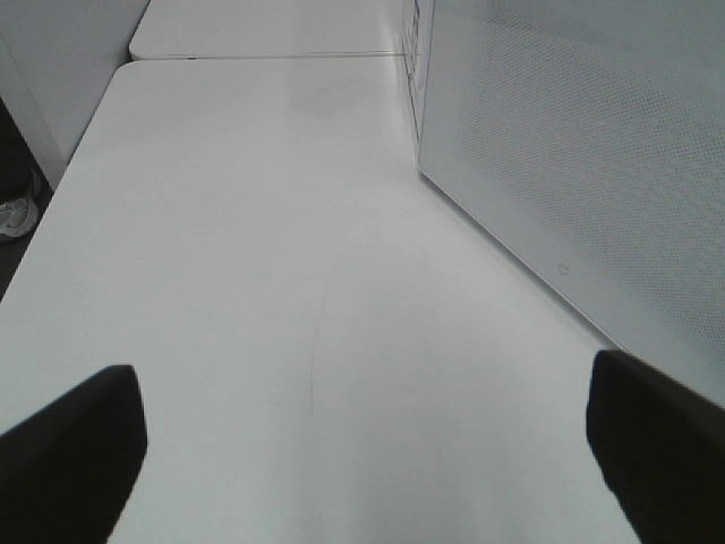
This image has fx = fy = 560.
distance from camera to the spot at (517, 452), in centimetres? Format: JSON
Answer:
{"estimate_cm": 35.8}
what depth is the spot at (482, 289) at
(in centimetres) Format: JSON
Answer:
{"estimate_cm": 45.0}
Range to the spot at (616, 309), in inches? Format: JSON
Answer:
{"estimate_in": 15.6}
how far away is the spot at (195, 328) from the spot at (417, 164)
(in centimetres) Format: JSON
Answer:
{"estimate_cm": 25.8}
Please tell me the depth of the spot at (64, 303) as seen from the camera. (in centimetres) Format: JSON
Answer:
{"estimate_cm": 44.4}
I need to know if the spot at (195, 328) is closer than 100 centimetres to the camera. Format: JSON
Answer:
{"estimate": true}
